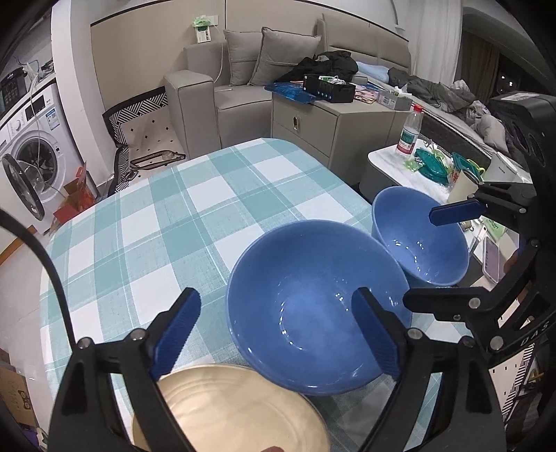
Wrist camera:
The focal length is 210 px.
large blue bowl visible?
yes
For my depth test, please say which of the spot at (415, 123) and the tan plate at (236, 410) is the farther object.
I'd go with the spot at (415, 123).
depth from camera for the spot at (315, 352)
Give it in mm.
Roughly 193 mm.
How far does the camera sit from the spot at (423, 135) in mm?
1176 mm or so.
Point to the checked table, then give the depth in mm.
(181, 223), 337 mm
